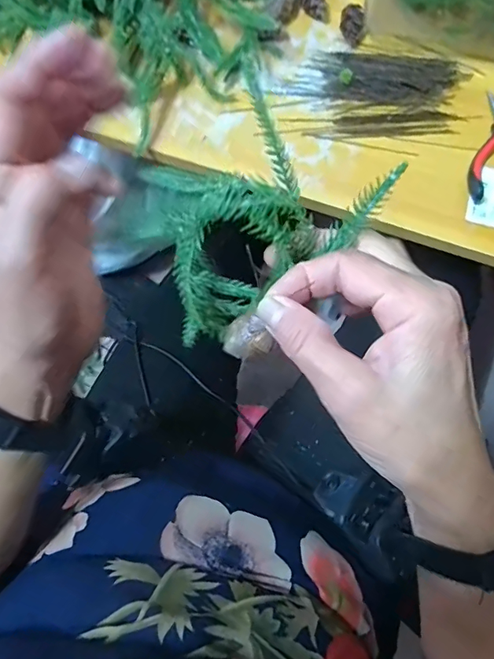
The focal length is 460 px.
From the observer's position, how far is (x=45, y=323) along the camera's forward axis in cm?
22.1

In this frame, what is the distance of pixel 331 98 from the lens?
47.2cm

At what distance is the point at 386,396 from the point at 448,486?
0.047 m

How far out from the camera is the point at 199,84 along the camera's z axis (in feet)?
1.596

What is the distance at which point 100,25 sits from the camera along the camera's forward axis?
513 mm

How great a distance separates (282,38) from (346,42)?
6.6 centimetres

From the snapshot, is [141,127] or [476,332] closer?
[141,127]

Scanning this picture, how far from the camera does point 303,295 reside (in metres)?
0.209

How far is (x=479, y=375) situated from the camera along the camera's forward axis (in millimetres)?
893

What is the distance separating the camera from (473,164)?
425 millimetres

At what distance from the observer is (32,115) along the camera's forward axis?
0.730 ft

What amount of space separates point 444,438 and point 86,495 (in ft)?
0.921

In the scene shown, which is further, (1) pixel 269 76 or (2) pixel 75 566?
(1) pixel 269 76

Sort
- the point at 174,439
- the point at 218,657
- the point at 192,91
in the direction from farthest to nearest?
the point at 192,91
the point at 174,439
the point at 218,657

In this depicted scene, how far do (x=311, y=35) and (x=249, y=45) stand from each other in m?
0.070

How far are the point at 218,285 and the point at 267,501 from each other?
0.199m

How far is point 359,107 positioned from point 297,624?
0.447 m

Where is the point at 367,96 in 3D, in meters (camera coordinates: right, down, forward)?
(0.117, -0.218, 0.466)

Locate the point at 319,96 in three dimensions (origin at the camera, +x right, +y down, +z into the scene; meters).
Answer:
(0.072, -0.219, 0.472)

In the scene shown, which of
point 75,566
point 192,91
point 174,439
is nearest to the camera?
point 75,566

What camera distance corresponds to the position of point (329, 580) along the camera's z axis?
30.7 centimetres

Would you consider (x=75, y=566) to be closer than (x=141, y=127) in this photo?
Yes

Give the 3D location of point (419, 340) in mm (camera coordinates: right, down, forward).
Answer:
(66, 5, 172)
